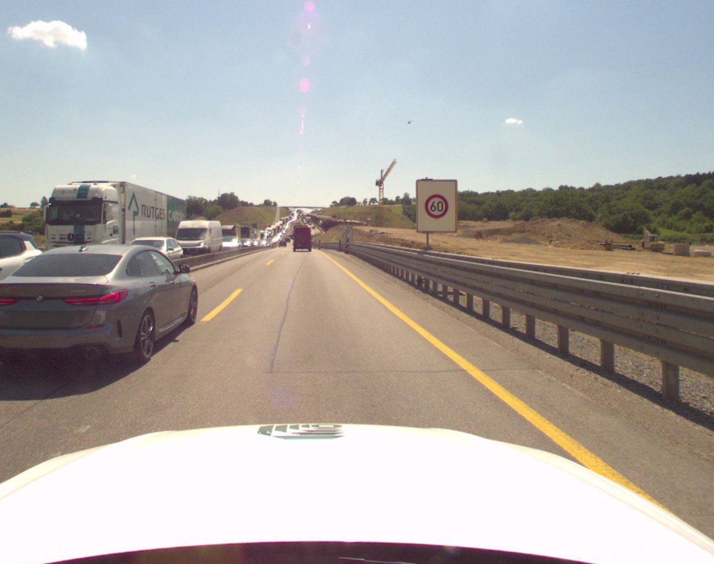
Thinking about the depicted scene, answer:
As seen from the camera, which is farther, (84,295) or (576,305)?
(576,305)

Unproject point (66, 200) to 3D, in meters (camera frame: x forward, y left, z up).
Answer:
(20.22, 12.31, 3.35)

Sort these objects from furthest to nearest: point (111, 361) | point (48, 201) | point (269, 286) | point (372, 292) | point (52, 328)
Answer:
1. point (48, 201)
2. point (269, 286)
3. point (372, 292)
4. point (111, 361)
5. point (52, 328)

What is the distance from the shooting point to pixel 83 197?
2035 centimetres

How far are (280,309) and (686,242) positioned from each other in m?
53.9

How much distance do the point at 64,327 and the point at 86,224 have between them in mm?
18309

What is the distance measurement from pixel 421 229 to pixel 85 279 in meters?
12.2

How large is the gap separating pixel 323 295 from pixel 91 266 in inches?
325

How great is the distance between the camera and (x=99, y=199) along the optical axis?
20.5 metres

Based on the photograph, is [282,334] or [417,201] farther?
[417,201]

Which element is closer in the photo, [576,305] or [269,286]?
[576,305]

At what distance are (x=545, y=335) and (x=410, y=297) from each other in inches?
187

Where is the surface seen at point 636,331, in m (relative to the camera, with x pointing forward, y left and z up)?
(5.64, -2.74, -0.46)

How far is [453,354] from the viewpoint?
678 centimetres

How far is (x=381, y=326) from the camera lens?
29.0 ft

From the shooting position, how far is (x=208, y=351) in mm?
6754

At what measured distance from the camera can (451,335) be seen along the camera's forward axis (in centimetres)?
814

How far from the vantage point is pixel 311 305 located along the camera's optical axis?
1110 cm

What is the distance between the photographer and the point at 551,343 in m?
7.85

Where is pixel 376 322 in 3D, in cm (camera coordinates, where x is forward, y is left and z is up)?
(914, -27, -68)

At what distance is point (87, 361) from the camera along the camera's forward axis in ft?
14.9

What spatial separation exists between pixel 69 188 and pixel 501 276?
62.3ft

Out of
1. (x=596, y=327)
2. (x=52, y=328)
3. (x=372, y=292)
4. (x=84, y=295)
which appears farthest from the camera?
(x=372, y=292)
